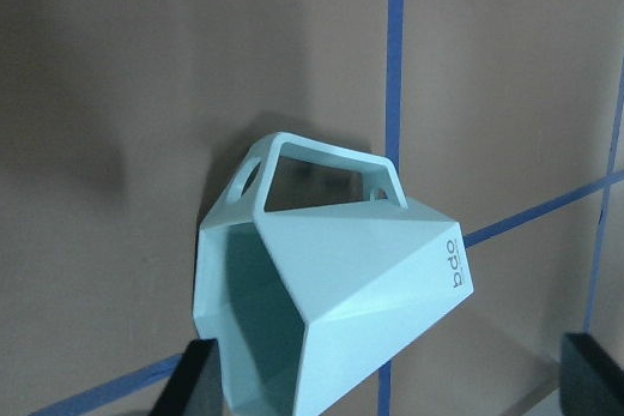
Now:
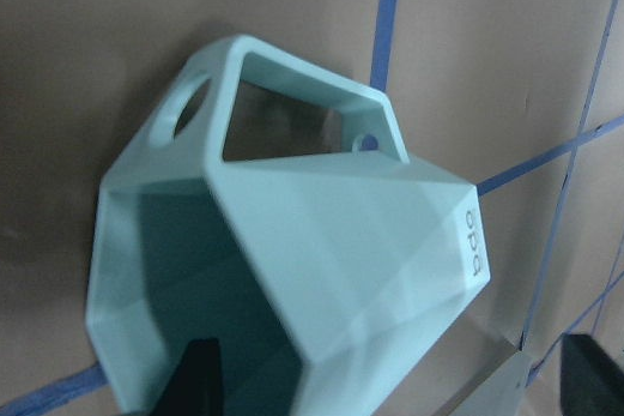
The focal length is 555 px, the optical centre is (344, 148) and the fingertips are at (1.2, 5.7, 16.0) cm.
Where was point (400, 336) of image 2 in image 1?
[382, 320]
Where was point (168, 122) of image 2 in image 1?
[238, 187]
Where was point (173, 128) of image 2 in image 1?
[241, 191]
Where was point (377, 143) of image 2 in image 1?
[386, 194]
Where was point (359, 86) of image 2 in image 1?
[368, 156]
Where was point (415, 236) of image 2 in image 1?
[396, 257]
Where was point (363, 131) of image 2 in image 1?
[376, 186]
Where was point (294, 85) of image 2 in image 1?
[321, 159]
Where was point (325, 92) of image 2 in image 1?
[344, 162]
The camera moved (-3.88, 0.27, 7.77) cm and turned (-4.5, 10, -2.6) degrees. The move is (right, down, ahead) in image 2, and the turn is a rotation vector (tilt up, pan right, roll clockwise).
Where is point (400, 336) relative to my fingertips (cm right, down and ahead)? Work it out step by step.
Same point in image 1: (382, 320)
Lens distortion: small
With the camera's turn undone = (382, 320) rotated by (4.5, -10, 2.6) degrees = (278, 273)
Disparity in x = 278 - 400 = -122 px
Pixels from centre = 278 - 344 = -66 px
Depth = (focal length * move right - pixels from centre * move ahead) / disparity = (555 * (-3.88) - (-66) * 7.77) / (-122) = (-2153.4 - (-512.82)) / (-122) = -1640.58 / (-122) = 13.4 cm
Right of the camera = (x - centre x) * depth / focal length = (400 - 344) * 13.4 / 555 = 1.4 cm
Down from the camera = (y - centre y) * depth / focal length = (336 - 148) * 13.4 / 555 = 4.5 cm
Offset = (right, down, depth) - fingertips = (1.4, 4.5, 13.4) - (1.2, 5.7, 16.0) = (0.2, -1.2, -2.6) cm
Between the fingers? maybe
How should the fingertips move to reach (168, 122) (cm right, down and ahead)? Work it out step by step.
Same point in image 1: (238, 187)
Lens distortion: small
With the camera's turn undone = (238, 187) rotated by (4.5, -10, 2.6) degrees = (133, 137)
Disparity in x = 133 - 168 = -35 px
Pixels from centre = 133 - 344 = -211 px
Depth = (focal length * move right - pixels from centre * move ahead) / disparity = (555 * (-3.88) - (-211) * 7.77) / (-35) = (-2153.4 - (-1639.47)) / (-35) = -513.93 / (-35) = 14.7 cm
Right of the camera = (x - centre x) * depth / focal length = (168 - 344) * 14.7 / 555 = -4.7 cm
Down from the camera = (y - centre y) * depth / focal length = (122 - 148) * 14.7 / 555 = -0.7 cm
Offset = (right, down, depth) - fingertips = (-4.7, -0.7, 14.7) - (1.2, 5.7, 16.0) = (-5.9, -6.4, -1.3) cm
Between the fingers? no
